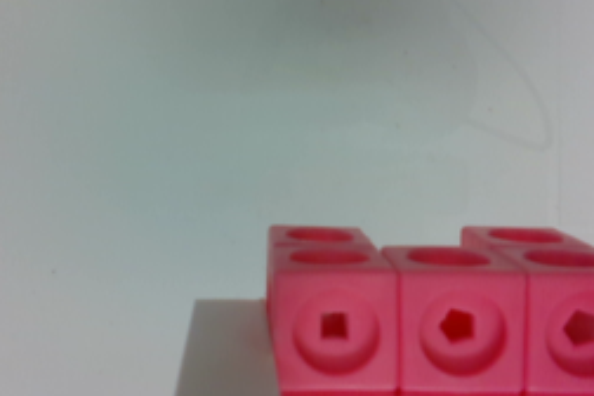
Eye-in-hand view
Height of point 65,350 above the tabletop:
0.000 m
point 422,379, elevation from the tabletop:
0.133 m
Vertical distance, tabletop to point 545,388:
0.133 m
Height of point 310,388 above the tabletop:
0.133 m
